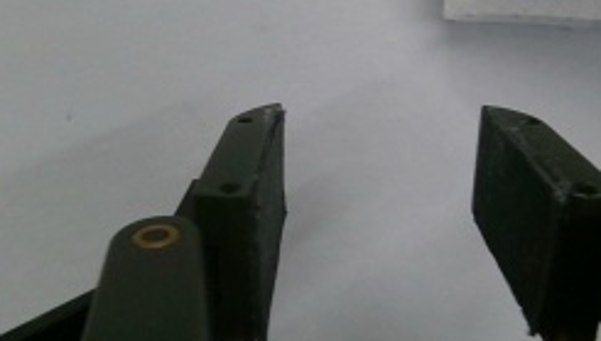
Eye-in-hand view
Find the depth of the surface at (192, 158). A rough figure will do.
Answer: 14 cm
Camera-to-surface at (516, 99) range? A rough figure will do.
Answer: 17 cm
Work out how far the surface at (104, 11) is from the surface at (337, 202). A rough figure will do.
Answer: 9 cm
